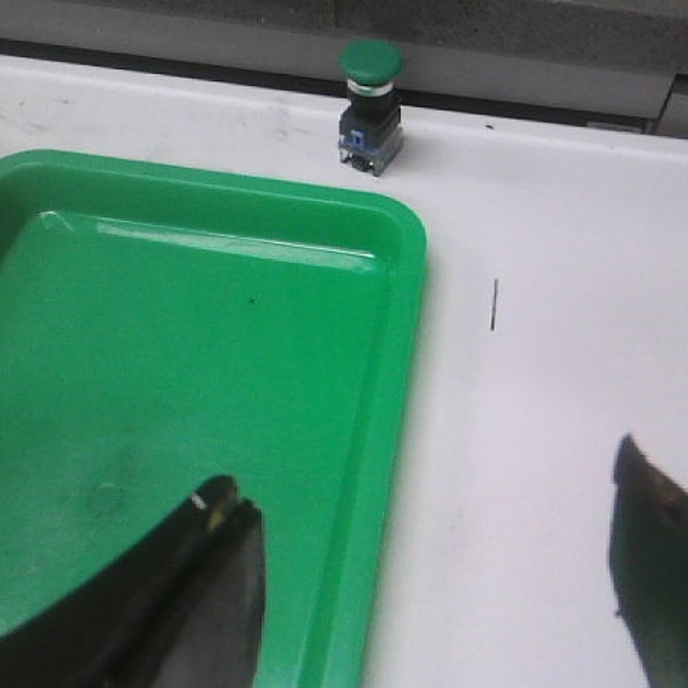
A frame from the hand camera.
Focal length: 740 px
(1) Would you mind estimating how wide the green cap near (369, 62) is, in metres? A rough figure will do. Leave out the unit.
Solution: 0.04
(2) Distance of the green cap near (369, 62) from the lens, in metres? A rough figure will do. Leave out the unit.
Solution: 0.44
